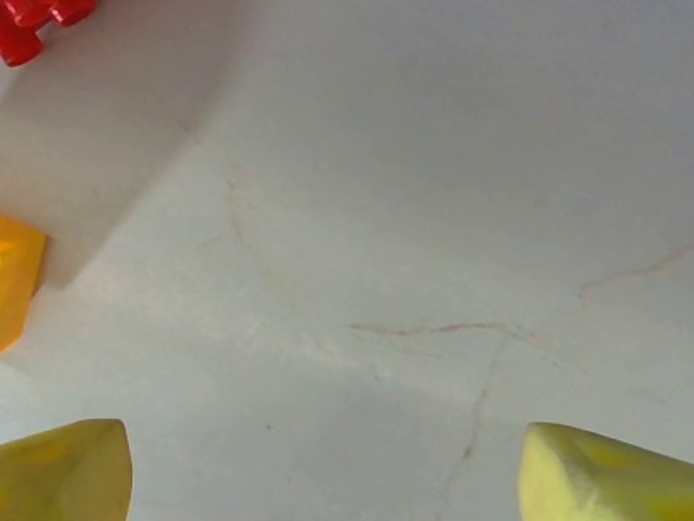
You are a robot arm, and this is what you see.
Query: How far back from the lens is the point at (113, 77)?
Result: 15.1 cm
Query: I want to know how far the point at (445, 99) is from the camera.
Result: 14.5 cm
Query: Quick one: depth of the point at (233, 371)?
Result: 17.2 cm
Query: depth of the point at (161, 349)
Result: 17.2 cm
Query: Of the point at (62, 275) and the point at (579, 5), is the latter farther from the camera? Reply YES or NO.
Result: NO
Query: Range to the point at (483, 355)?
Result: 16.3 cm
